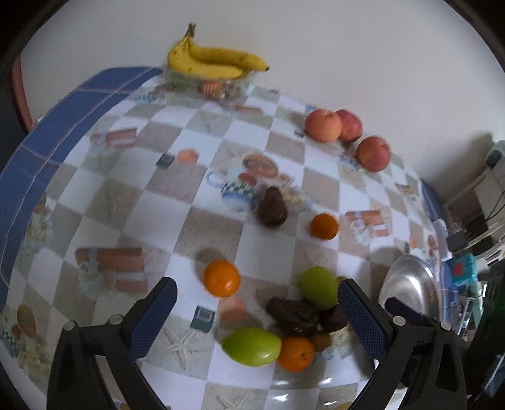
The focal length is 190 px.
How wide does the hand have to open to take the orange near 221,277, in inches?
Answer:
It measures about 1.4 in.
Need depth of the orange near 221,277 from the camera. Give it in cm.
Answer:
16.5 cm from the camera.
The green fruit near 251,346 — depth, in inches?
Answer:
Roughly 5.6 in from the viewpoint.
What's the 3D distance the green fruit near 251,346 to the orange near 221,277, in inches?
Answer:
Roughly 2.7 in.
